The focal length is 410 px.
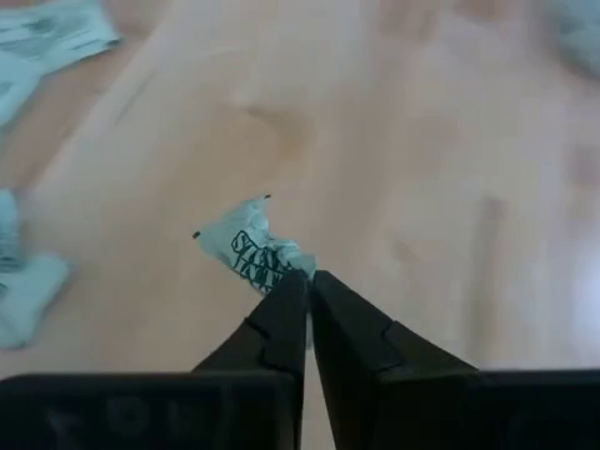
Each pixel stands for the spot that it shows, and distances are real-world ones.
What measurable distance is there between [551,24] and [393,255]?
0.730ft

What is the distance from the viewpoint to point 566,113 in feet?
0.800

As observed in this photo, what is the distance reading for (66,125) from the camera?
0.507ft

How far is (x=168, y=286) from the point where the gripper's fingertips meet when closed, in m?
0.060

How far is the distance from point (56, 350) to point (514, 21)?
1.019 ft

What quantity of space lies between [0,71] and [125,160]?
0.059m

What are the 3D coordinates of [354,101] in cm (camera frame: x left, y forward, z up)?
(-2.6, 20.2, 6.1)

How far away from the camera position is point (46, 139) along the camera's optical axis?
0.492ft

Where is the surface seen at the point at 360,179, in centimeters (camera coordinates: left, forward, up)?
(-2.7, 18.3, 2.0)

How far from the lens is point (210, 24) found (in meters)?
0.197

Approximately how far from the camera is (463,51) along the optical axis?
0.791 ft

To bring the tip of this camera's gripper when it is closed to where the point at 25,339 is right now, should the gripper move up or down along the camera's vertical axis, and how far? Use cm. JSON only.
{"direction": "down", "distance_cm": 1.8}

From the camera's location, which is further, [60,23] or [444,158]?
[444,158]

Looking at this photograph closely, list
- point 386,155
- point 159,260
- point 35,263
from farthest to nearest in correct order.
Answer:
point 386,155 > point 159,260 > point 35,263

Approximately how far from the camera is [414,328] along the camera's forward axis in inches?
6.35

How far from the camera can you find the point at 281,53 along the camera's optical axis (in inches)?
7.93

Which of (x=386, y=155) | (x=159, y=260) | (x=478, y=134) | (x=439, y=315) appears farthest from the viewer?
(x=478, y=134)

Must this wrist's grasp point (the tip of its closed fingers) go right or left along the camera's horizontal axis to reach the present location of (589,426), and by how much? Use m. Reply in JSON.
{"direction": "right", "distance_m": 0.022}

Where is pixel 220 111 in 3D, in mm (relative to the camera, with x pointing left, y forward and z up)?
(35, 177, 50)

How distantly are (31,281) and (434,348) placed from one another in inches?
4.66

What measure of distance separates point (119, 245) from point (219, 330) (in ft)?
0.154

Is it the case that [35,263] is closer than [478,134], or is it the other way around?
[35,263]

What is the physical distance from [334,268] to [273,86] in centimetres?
9.1

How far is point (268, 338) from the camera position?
0.068 m

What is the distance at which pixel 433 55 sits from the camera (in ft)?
0.762

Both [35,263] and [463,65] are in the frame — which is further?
[463,65]

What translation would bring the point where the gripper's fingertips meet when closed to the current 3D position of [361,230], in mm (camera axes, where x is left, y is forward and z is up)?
(-21, 63, 15)
